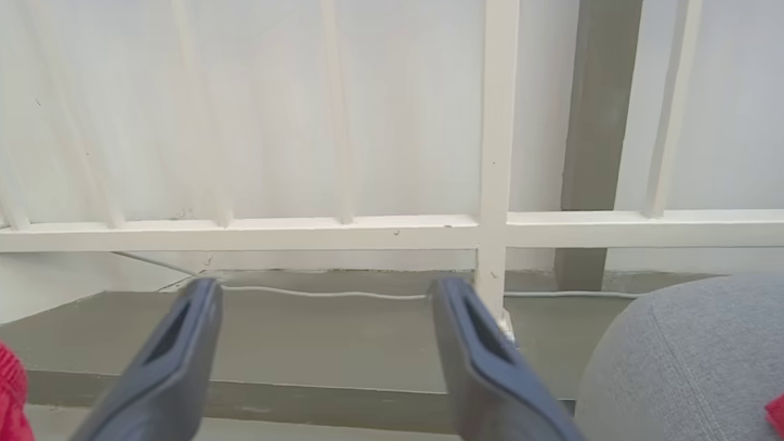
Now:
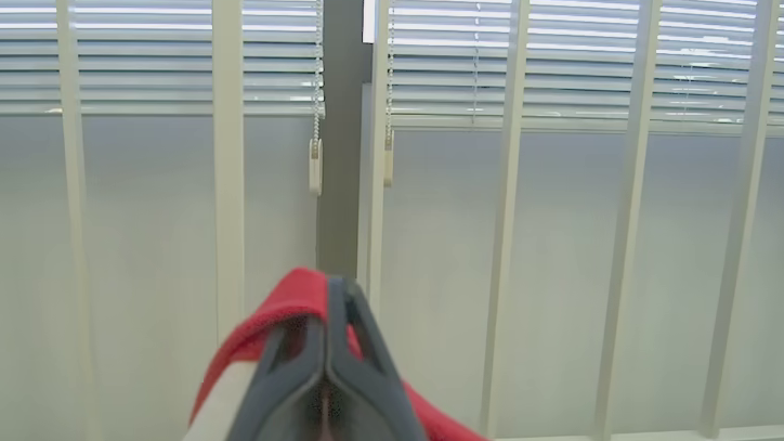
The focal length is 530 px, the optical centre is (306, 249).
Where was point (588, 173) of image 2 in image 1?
out of view
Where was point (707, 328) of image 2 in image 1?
out of view
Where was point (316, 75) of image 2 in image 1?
out of view
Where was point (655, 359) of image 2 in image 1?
out of view
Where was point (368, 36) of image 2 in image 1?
out of view
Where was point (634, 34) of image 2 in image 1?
out of view
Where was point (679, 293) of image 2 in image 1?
out of view
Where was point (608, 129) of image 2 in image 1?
out of view
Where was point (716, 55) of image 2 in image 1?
out of view
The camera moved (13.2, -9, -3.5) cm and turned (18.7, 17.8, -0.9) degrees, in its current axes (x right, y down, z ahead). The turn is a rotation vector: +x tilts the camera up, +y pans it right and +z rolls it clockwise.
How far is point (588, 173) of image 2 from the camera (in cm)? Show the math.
Same point in image 1: out of view, so can't triangulate
Depth ≈ 83.2 cm
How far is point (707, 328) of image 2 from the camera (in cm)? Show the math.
Same point in image 1: out of view, so can't triangulate
Depth ≈ 90.2 cm
